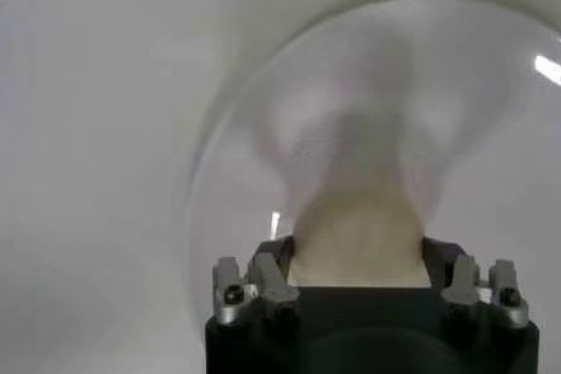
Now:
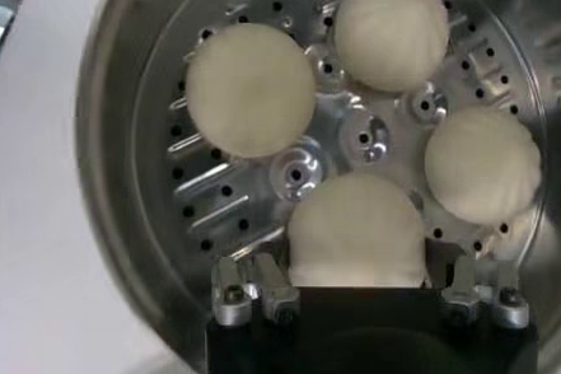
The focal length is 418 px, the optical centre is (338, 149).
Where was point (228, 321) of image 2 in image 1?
on the gripper
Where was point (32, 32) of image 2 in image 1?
out of view
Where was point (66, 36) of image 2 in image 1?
out of view
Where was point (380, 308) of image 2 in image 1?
on the gripper
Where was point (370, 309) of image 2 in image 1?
on the gripper
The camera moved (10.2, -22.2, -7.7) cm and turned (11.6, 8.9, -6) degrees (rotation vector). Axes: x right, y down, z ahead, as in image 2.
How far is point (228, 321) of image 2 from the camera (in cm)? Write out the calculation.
Match in image 1: it moves with the camera, so can't triangulate
Depth by eye ~ 14.0 cm
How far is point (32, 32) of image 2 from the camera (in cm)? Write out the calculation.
Match in image 1: out of view, so can't triangulate
Depth by eye ~ 37.2 cm
